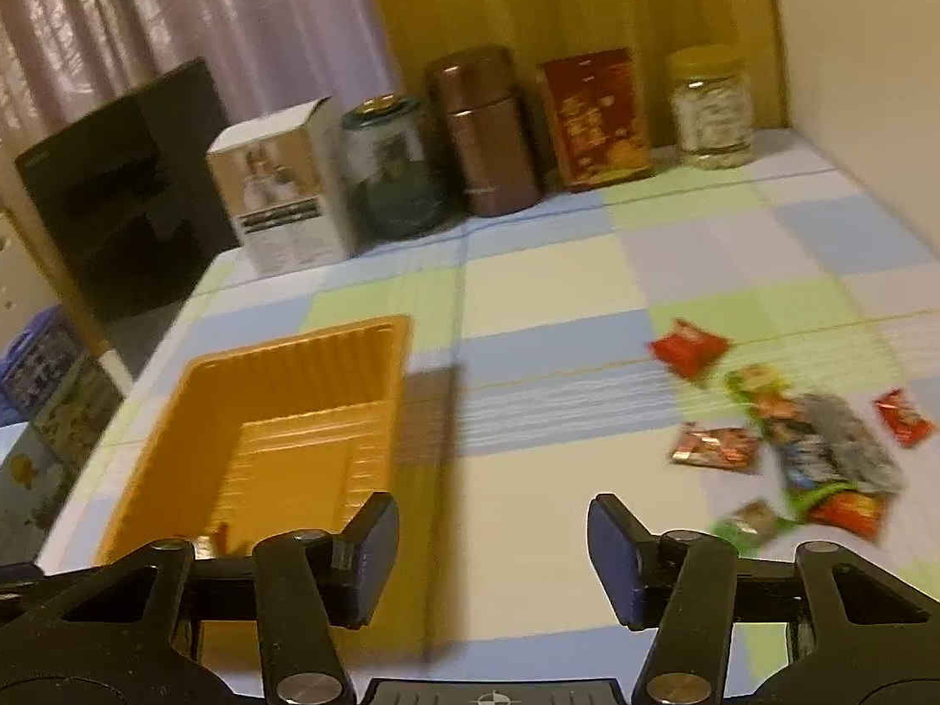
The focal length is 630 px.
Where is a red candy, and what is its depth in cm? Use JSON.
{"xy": [688, 349], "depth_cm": 44.2}
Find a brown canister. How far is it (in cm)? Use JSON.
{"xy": [473, 87], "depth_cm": 67.4}
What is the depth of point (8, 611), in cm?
12.8
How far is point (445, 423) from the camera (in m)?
0.49
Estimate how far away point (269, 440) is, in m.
0.52
